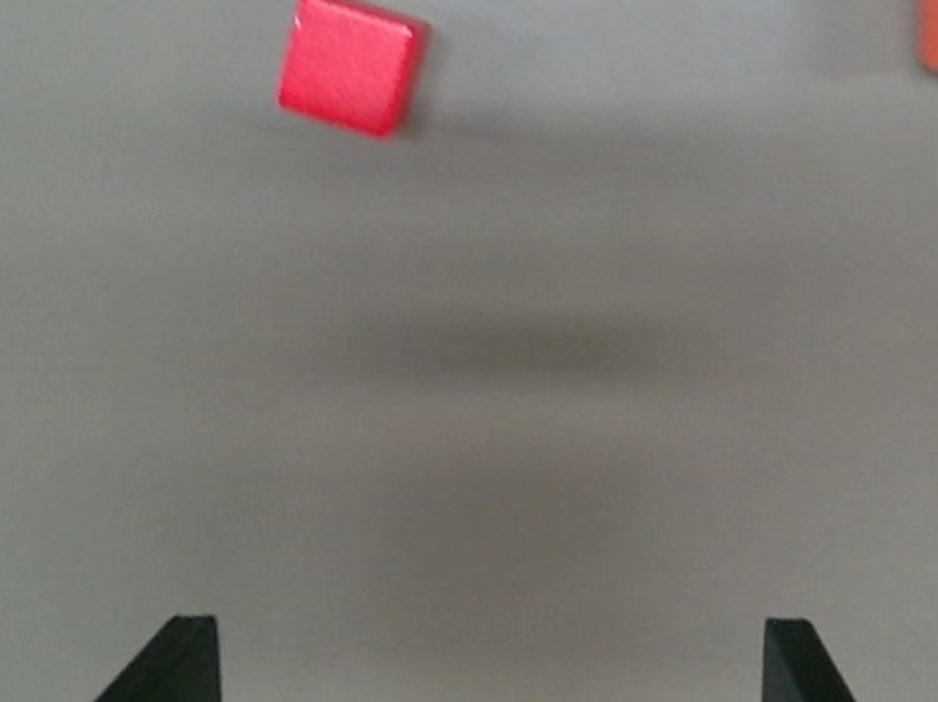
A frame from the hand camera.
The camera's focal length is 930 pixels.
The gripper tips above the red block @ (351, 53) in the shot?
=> No.
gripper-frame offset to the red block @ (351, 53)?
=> Left by 75 millimetres, then up by 142 millimetres, then forward by 237 millimetres.
